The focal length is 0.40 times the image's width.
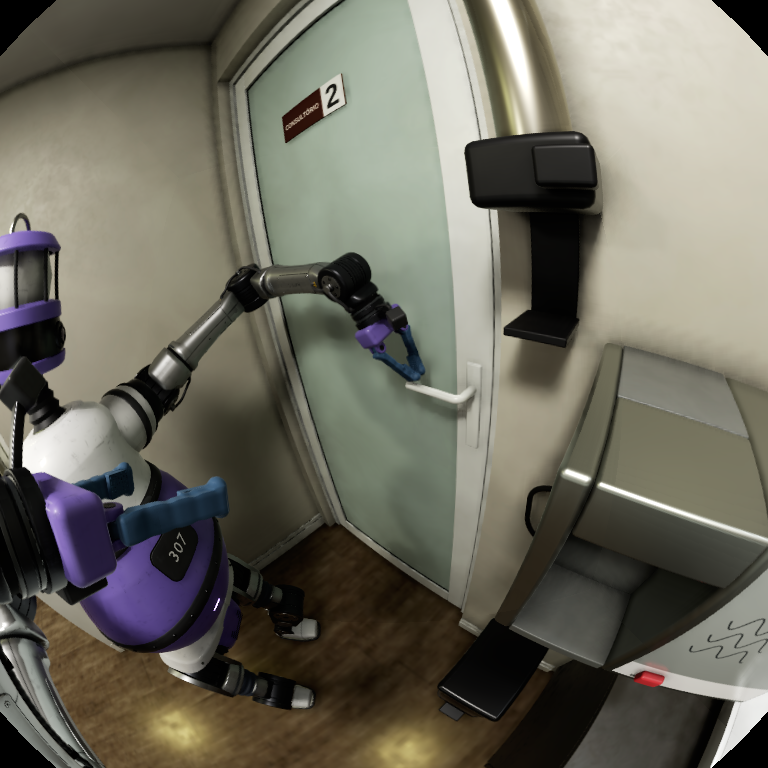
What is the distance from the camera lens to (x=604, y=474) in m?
0.139

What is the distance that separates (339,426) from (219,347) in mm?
521

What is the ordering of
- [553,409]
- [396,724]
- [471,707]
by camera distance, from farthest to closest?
[396,724] > [471,707] > [553,409]

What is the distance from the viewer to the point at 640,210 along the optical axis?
199mm

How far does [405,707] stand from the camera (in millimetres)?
676

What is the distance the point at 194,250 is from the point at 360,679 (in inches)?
67.40

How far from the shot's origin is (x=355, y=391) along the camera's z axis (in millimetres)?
854

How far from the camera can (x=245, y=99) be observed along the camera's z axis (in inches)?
23.28

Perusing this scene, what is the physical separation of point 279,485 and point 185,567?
38.02 inches

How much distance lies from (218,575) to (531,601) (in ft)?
1.817

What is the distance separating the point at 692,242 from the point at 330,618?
1.599 metres

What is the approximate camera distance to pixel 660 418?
16.4 cm

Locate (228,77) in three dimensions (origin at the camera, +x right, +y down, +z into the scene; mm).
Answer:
(-532, -1049, 555)

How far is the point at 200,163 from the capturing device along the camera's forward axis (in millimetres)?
709

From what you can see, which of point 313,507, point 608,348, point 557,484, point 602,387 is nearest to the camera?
point 557,484

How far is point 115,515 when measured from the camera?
108mm

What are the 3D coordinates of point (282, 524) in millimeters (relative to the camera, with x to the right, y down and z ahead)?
(-518, 717, 1380)

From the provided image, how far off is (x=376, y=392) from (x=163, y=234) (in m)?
0.858

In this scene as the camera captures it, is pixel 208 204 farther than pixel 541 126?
Yes

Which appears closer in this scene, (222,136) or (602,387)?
(602,387)

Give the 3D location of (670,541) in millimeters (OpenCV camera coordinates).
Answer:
(169, 93, 104)

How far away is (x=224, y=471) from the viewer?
1095 mm
